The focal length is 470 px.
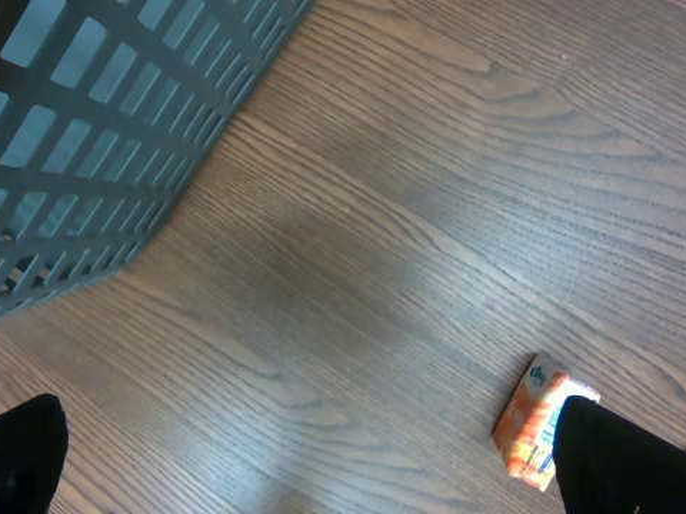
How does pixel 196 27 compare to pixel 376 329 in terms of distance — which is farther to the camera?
pixel 376 329

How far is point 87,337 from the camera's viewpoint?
1.252ft

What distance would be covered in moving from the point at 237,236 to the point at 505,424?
0.243 metres

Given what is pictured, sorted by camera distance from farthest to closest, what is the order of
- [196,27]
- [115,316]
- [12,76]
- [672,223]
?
[115,316]
[672,223]
[196,27]
[12,76]

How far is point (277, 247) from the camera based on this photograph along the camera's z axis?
36.6cm

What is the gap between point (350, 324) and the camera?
363mm

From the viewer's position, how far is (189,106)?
10.65 inches

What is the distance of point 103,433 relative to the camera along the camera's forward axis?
0.384 metres

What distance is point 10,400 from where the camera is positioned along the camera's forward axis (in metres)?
0.390

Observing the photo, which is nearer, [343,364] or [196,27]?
[196,27]

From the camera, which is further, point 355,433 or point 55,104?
point 355,433

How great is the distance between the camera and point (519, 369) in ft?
1.161

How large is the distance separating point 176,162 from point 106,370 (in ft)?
0.653

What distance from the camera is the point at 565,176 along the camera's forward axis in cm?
34.7

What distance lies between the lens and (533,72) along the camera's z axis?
13.64 inches

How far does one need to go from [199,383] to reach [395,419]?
16.1 cm

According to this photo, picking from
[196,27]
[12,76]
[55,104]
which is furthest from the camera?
[196,27]

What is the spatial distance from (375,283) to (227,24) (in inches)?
8.05

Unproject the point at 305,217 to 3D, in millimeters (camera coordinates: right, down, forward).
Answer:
(-30, -31, 363)

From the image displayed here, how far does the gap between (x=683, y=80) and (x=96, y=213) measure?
0.394 m

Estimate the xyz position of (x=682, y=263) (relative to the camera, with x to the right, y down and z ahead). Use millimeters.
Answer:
(236, 5, 342)

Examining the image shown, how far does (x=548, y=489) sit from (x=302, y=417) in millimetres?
190

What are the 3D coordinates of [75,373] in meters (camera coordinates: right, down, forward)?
(-0.234, 0.102, 0.384)
